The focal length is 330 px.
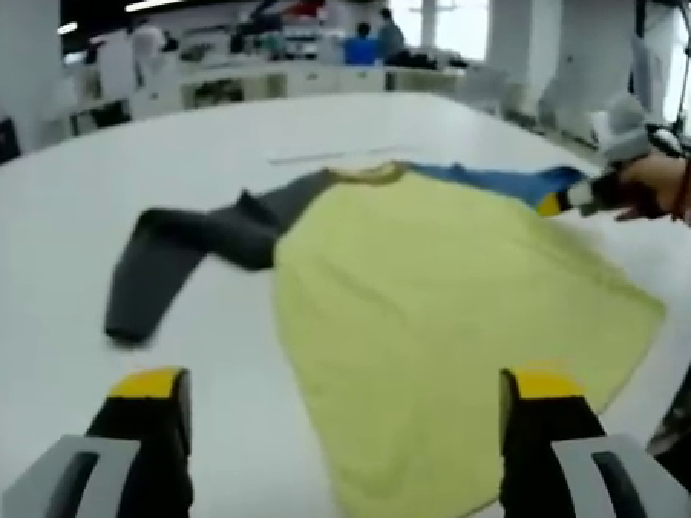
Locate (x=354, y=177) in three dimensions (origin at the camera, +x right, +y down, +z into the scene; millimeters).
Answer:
(13, -113, 442)

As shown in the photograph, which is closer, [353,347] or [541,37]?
[353,347]

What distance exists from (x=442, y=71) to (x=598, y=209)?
9.135 ft

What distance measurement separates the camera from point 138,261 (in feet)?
0.931

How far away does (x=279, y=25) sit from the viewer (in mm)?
4878

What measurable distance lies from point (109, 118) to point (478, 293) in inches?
112.68

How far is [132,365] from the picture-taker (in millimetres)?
196

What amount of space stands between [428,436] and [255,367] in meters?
0.122

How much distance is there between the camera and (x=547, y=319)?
242mm

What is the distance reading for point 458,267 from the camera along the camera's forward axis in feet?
0.979

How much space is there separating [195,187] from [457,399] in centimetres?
42.3

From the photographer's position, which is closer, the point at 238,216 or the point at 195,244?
the point at 195,244

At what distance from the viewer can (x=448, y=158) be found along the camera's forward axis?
1.783 feet

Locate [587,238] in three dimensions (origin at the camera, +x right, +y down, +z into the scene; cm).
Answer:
(32.5, -2.1, 34.8)

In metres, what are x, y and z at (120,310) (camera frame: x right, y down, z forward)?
(-0.188, 0.047, 0.224)

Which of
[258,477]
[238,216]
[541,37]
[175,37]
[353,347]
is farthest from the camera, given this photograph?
[175,37]

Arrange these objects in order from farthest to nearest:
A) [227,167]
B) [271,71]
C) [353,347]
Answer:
[271,71]
[227,167]
[353,347]

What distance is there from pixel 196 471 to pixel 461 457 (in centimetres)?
15.4

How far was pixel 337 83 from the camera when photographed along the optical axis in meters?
2.181

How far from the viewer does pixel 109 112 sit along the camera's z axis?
6.161ft

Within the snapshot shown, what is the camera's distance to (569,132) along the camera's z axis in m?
3.378

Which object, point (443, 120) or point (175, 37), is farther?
point (175, 37)

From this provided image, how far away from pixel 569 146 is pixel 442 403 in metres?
4.298
